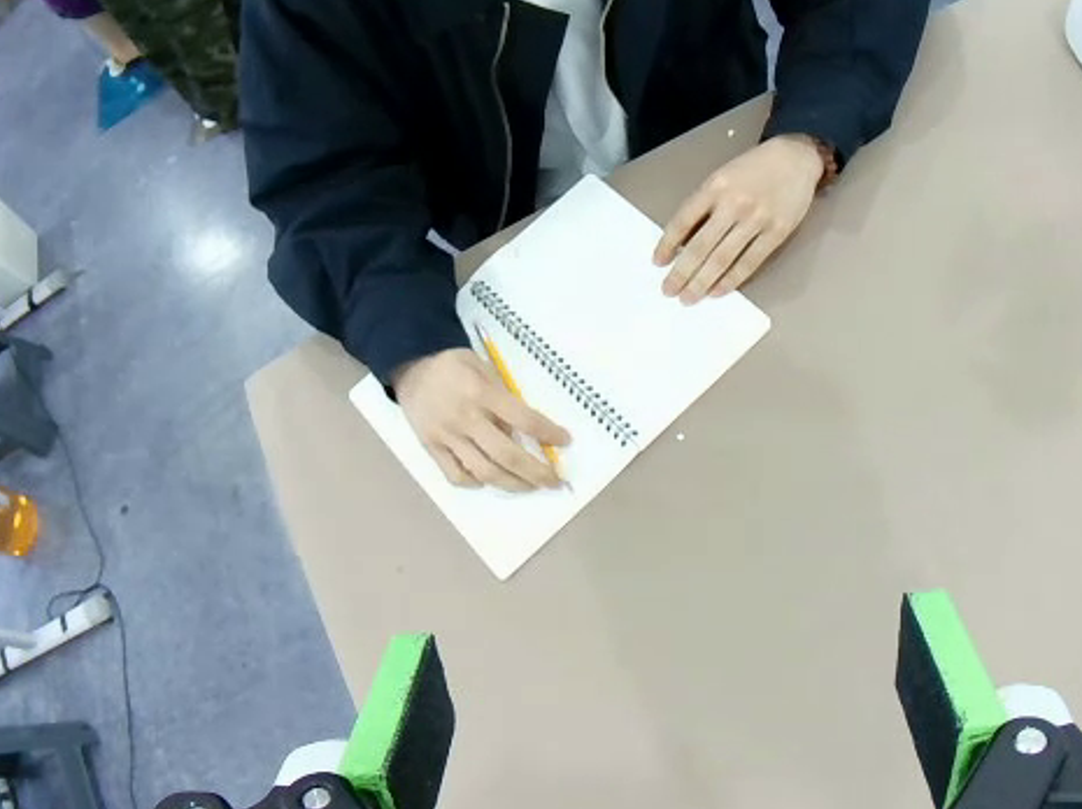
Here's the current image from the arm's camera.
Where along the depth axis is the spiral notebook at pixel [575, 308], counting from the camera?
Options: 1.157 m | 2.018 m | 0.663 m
0.663 m
